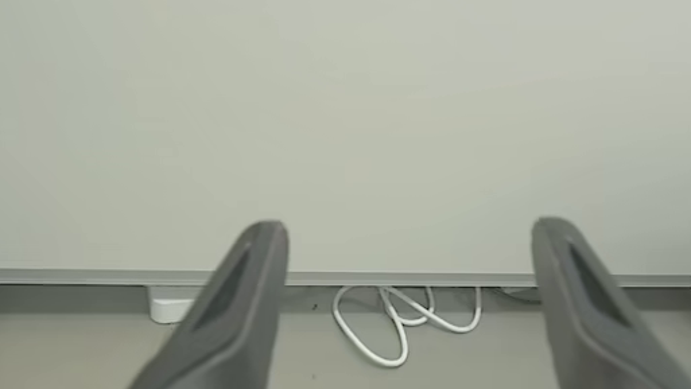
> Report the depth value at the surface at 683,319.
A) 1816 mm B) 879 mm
B) 879 mm
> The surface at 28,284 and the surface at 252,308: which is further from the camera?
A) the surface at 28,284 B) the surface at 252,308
A) the surface at 28,284
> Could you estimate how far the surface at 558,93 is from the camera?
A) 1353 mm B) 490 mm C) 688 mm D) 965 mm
C) 688 mm
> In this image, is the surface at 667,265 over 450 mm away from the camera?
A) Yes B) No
A) Yes
